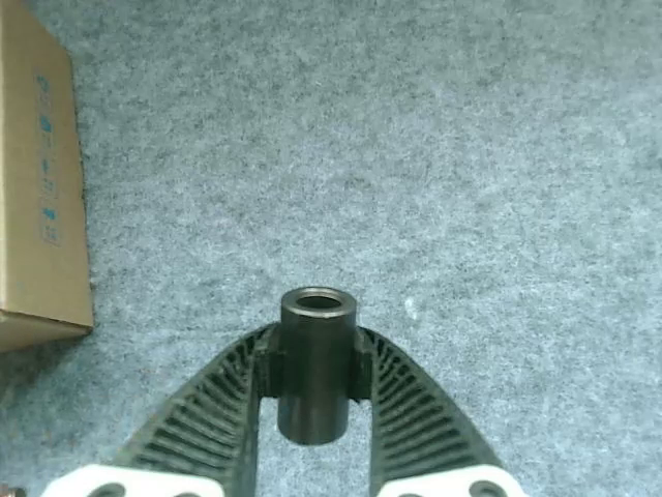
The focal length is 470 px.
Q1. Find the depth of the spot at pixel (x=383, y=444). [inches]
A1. approximately 3.4 in

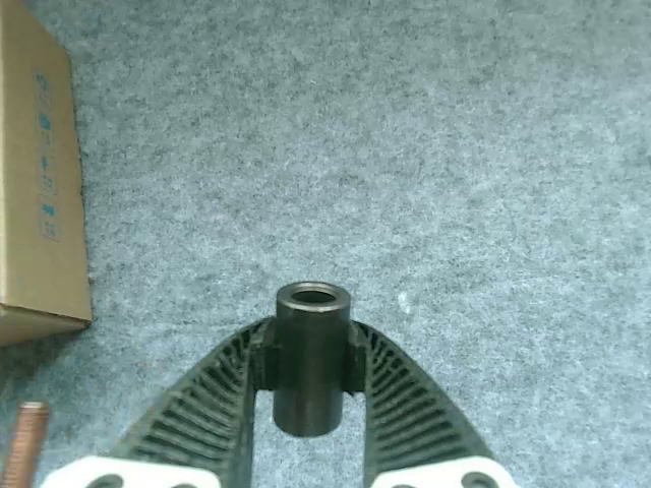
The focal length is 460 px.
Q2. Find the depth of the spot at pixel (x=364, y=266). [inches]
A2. approximately 8.1 in

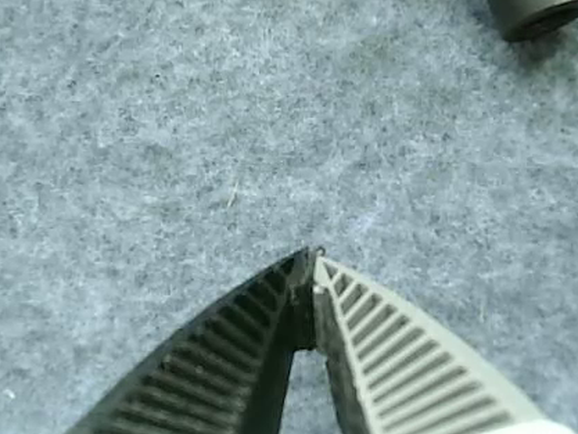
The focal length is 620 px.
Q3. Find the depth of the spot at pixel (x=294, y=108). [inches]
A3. approximately 5.5 in

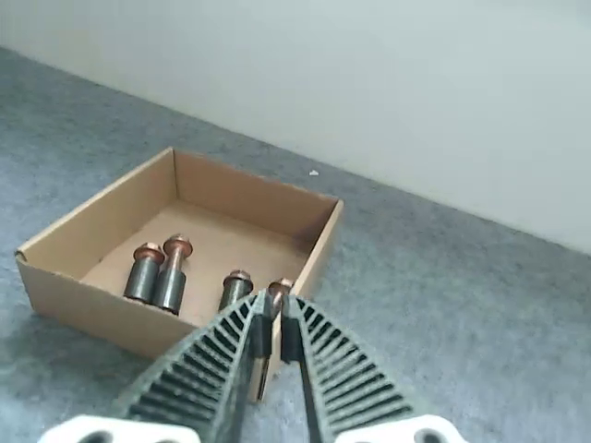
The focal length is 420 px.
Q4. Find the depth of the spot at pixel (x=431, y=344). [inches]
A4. approximately 11.3 in

